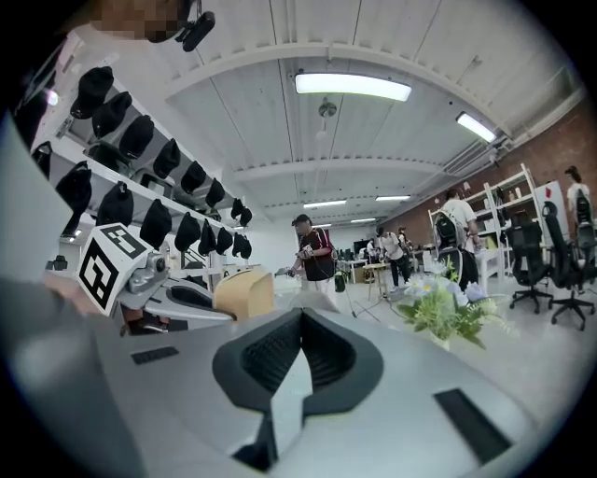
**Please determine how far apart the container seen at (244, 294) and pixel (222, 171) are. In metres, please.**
About 2.619m, straight-line.

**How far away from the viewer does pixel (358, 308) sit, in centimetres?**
Around 237.3cm.

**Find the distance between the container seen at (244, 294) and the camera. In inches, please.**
Looks like 7.1in.

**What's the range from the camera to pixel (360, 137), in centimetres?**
Looks like 197.4cm.

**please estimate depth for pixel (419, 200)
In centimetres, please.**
About 383.6cm from the camera.

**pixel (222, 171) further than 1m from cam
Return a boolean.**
True

